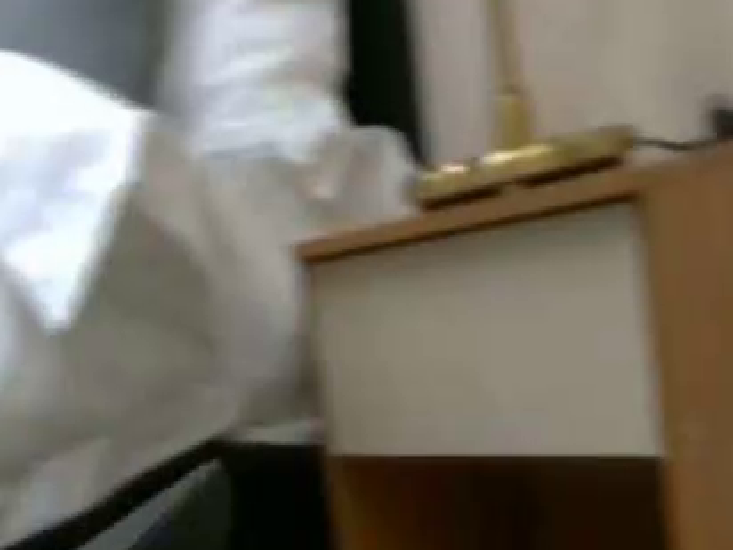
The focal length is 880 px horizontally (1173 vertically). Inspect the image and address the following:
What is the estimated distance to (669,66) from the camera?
3.029 ft

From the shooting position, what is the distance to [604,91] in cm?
98.4

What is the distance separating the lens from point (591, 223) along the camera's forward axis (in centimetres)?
63.2

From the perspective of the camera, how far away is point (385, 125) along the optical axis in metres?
1.149

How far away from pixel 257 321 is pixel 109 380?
136 millimetres

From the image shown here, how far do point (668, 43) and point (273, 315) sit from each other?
468 mm

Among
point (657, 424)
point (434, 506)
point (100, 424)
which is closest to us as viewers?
point (657, 424)

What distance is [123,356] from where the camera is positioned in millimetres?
751

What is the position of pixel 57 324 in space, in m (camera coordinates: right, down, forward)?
(-0.211, 0.028, 0.655)

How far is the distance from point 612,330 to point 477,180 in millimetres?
176

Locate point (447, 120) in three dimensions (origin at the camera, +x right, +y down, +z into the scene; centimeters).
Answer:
(10.8, -14.9, 114.8)

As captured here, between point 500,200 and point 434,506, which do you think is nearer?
point 500,200

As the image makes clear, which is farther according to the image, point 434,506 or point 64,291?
point 434,506

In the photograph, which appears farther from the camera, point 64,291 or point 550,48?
point 550,48

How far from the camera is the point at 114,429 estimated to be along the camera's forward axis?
759mm

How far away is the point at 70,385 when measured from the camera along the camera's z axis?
72.9 cm

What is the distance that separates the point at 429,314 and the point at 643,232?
0.212m

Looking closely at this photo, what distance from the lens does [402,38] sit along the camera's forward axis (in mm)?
1161

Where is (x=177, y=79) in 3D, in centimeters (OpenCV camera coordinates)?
(-21.1, -16.6, 107.4)

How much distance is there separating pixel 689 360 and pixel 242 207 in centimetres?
47.1

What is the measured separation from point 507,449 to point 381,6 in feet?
1.869

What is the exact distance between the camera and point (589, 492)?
40.54 inches

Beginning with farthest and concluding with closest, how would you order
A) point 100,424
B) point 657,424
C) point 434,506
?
point 434,506 > point 100,424 > point 657,424
